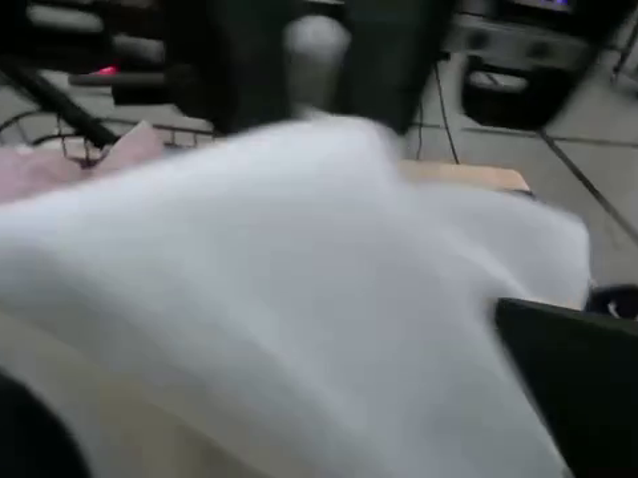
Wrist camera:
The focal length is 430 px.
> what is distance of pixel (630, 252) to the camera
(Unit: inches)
83.7 inches
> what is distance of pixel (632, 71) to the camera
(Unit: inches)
166.7 inches
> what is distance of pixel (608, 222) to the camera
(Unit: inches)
91.4 inches
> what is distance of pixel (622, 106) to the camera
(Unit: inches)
145.4 inches
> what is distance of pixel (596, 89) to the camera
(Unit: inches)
156.2 inches
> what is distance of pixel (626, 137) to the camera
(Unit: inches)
126.2 inches
